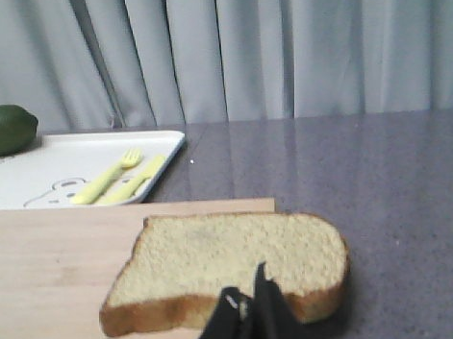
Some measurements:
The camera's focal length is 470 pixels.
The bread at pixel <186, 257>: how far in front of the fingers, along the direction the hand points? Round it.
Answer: About 17 centimetres
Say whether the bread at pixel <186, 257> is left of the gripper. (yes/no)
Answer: Yes
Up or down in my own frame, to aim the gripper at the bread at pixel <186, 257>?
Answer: Down
